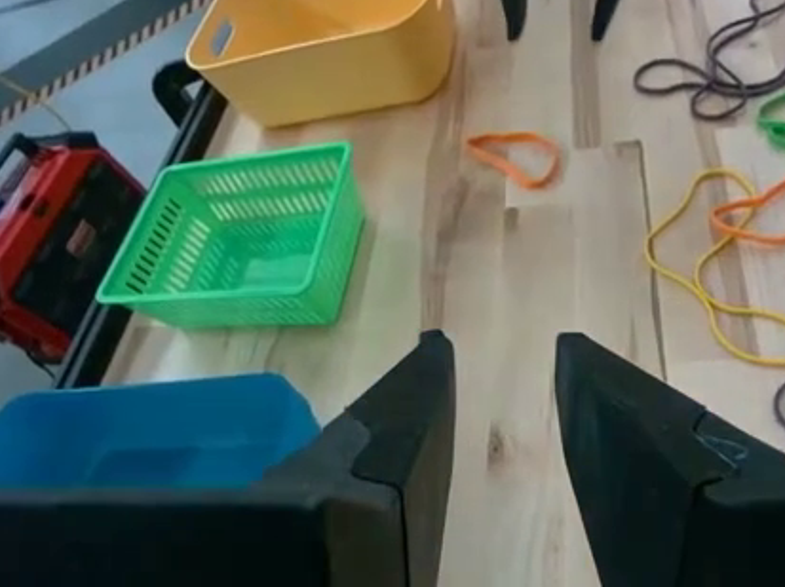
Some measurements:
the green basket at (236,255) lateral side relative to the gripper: Left
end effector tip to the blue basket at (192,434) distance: 30 cm
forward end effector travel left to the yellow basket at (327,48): 35 cm
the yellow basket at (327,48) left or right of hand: Left
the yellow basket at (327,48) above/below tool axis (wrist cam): Up: 4 cm
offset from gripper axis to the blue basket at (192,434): Left: 16 cm; down: 16 cm
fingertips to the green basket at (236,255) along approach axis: 31 cm
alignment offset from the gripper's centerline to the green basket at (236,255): Left: 16 cm; down: 10 cm
